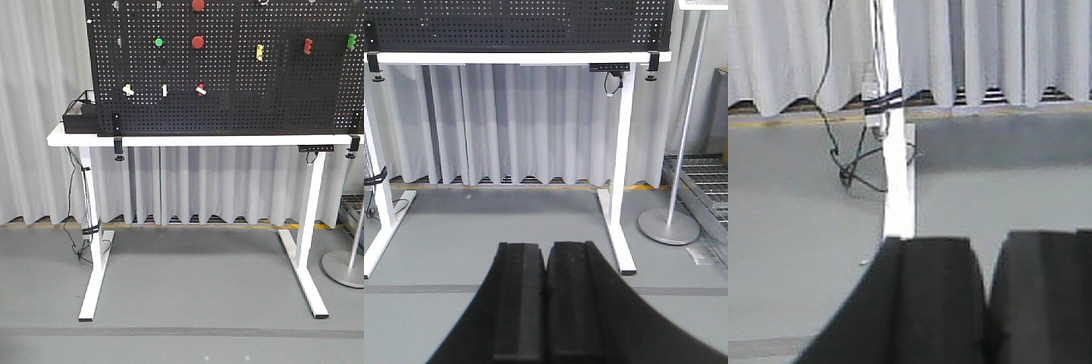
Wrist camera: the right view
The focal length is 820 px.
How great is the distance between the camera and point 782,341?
4.896 ft

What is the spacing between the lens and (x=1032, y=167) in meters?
1.907

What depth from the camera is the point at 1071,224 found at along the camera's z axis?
5.484ft

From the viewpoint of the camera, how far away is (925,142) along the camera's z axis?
204.6cm

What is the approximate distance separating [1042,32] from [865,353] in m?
1.995

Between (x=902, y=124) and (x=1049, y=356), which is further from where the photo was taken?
(x=902, y=124)

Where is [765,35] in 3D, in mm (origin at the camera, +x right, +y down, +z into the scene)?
(-355, -361, 2052)

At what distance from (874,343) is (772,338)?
1451mm

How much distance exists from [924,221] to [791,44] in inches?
25.41

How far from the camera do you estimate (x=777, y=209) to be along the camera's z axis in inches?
72.35

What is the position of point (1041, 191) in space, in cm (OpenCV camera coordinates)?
(28.9, 2.2, 182.2)

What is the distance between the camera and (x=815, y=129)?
2131 millimetres

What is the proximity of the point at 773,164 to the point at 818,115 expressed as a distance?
22.8 cm

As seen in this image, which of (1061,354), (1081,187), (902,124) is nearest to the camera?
(1061,354)

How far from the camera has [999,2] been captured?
1.995m

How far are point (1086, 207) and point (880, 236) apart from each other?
43.8cm

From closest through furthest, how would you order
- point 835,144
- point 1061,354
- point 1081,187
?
point 1061,354 < point 1081,187 < point 835,144

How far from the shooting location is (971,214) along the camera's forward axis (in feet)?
5.803

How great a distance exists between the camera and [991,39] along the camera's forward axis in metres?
2.051

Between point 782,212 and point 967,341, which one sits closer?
point 967,341

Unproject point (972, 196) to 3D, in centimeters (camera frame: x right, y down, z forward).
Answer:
(13.8, 3.2, 183.2)

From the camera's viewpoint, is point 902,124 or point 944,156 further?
point 944,156

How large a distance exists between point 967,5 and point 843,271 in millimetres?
724
